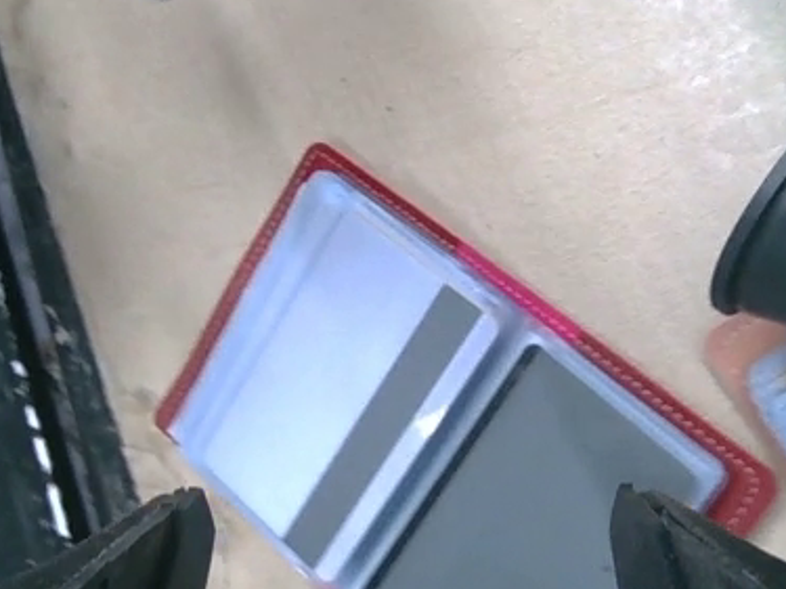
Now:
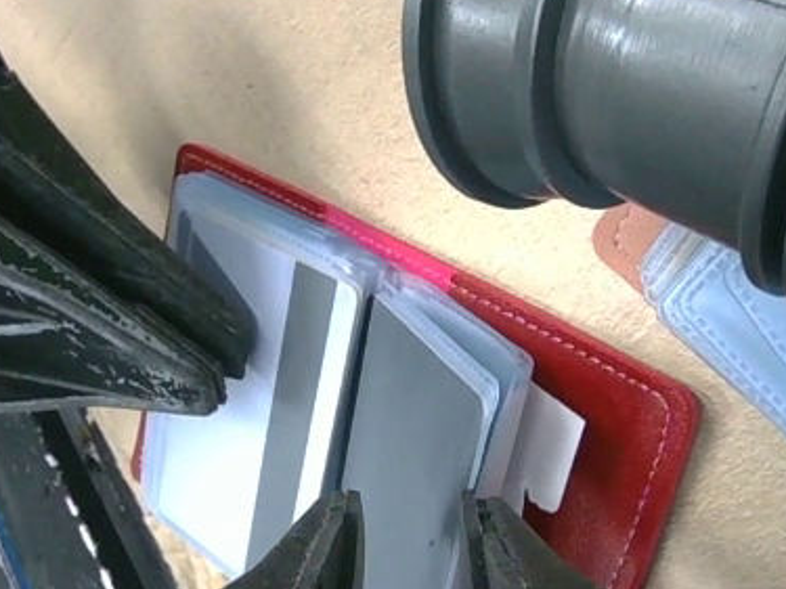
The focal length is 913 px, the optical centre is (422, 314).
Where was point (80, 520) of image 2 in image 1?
[38, 434]
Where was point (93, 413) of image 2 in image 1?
[90, 338]
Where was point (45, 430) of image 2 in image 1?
[19, 338]
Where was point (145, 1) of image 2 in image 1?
out of view
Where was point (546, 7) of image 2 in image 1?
out of view
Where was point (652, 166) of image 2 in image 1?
out of view
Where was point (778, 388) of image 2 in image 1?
out of view
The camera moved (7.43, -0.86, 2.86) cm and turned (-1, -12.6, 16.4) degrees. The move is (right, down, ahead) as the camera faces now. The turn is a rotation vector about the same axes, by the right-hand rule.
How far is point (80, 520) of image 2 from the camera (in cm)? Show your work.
Same point in image 1: (38, 434)
Lens distortion: small
With the camera's turn undone = (38, 434) rotated by (1, 12.6, -16.4) degrees = (299, 481)
Shift in x = 299 - 80 = 219 px
Pixels from centre = 299 - 422 = -123 px
Depth = (focal length × move right - pixels from centre × move ahead) / shift = (913 × 7.43 - (-123) × 2.86) / 219 = (6783.59 - (-351.78)) / 219 = 7135.37 / 219 = 32.6 cm
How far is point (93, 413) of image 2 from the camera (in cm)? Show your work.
Same point in image 1: (90, 338)
Lens distortion: small
With the camera's turn undone = (90, 338) rotated by (1, 12.6, -16.4) degrees = (318, 382)
Shift in x = 318 - 93 = 225 px
Pixels from centre = 318 - 422 = -104 px
Depth = (focal length × move right - pixels from centre × move ahead) / shift = (913 × 7.43 - (-104) × 2.86) / 225 = (6783.59 - (-297.44)) / 225 = 7081.03 / 225 = 31.5 cm
